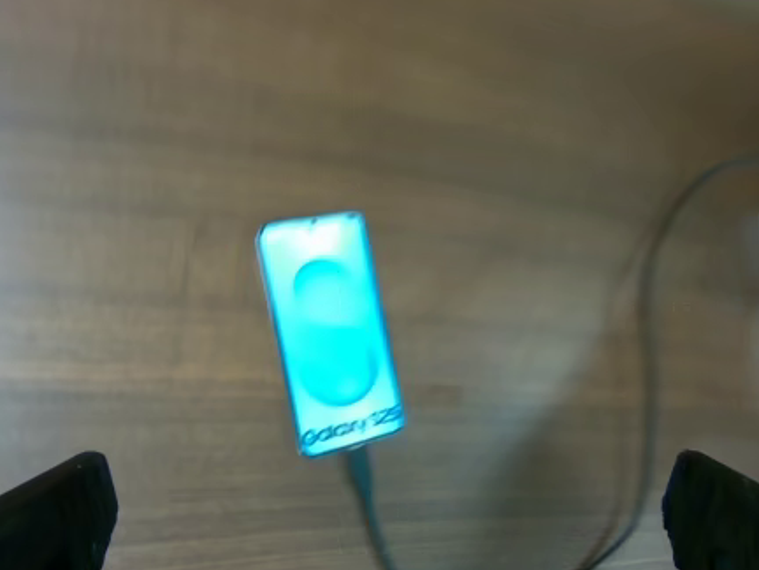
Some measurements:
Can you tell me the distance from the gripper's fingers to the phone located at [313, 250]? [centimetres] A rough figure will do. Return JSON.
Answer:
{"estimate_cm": 28}
